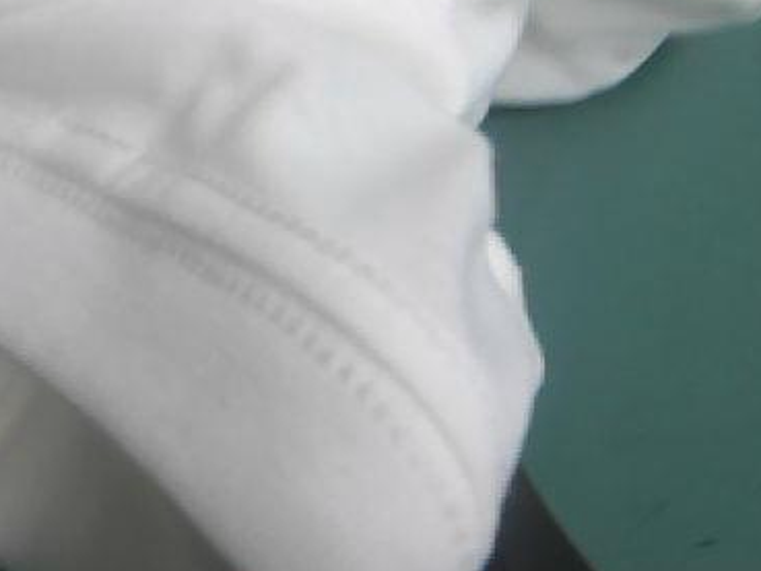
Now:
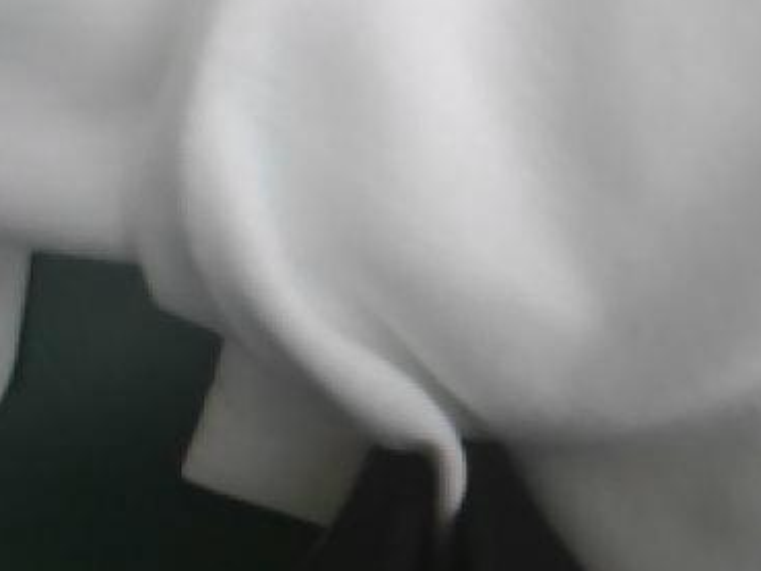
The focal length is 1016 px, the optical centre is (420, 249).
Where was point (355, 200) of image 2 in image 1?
out of view
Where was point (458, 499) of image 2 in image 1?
on the gripper
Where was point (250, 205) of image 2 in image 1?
out of view
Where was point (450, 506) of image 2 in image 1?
on the gripper
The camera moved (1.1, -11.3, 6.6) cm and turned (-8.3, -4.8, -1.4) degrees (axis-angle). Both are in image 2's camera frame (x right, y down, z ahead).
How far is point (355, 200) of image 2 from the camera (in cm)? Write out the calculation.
Same point in image 1: out of view, so can't triangulate
Depth ≈ 11.2 cm
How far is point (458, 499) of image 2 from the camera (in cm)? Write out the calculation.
Same point in image 1: it moves with the camera, so can't triangulate
Depth ≈ 10.4 cm
